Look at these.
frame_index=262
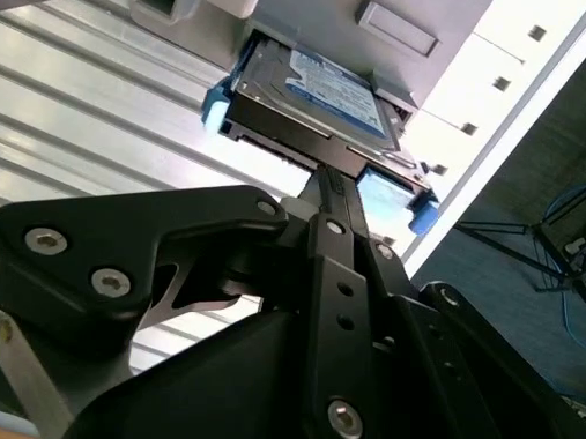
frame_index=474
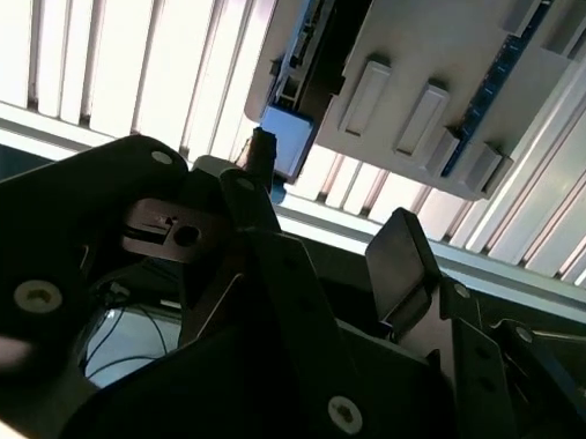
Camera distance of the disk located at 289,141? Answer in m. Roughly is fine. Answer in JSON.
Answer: {"estimate_m": 0.20}
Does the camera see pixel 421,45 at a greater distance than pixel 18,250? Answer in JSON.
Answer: {"estimate": true}
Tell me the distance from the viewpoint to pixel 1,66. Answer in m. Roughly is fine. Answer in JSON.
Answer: {"estimate_m": 0.34}
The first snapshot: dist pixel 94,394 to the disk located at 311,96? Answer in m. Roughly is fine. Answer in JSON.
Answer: {"estimate_m": 0.19}
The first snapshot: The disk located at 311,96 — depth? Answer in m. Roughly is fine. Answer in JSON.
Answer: {"estimate_m": 0.23}
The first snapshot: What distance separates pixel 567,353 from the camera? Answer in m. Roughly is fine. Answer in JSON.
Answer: {"estimate_m": 1.61}
